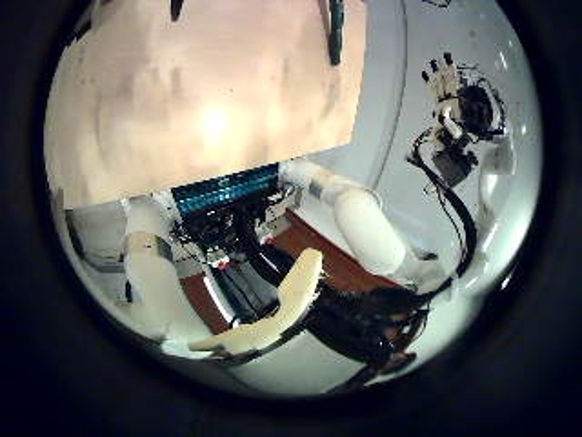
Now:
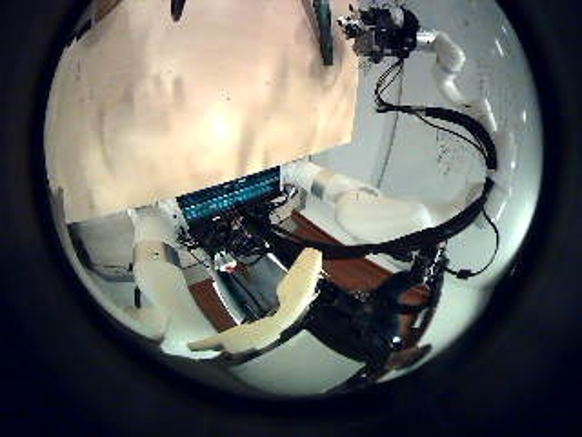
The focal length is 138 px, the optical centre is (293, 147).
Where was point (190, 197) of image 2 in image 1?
[185, 190]
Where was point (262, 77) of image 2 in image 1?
[266, 72]
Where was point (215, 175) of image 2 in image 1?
[212, 169]
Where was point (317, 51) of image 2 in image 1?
[324, 50]
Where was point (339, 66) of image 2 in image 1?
[345, 67]
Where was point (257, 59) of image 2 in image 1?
[262, 53]
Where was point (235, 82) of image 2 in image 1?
[238, 76]
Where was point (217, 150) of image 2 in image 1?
[215, 143]
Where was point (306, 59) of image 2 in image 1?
[311, 57]
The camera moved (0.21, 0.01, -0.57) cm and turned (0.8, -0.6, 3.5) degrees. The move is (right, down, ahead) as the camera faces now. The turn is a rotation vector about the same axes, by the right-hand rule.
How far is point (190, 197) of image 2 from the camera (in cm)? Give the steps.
In image 1: (185, 190)
Lens distortion: too large to triangulate
Estimated depth ≈ 29.2 cm
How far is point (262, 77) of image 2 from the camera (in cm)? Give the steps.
In image 1: (266, 72)
Lens distortion: too large to triangulate
Estimated depth ≈ 28.8 cm
